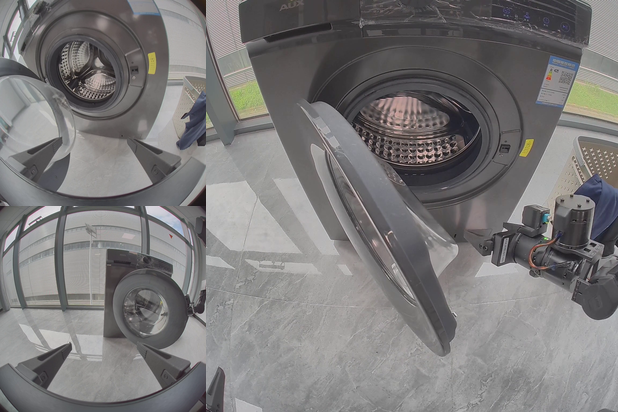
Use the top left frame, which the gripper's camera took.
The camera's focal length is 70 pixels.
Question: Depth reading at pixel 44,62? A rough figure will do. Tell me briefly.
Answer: 8 inches.

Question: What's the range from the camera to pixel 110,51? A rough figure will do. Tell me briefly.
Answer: Looks like 6 inches.

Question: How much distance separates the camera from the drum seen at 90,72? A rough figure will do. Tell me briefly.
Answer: The camera is 19 inches from the drum seen at 90,72.

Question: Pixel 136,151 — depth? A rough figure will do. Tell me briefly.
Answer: Somewhere near 3 inches.

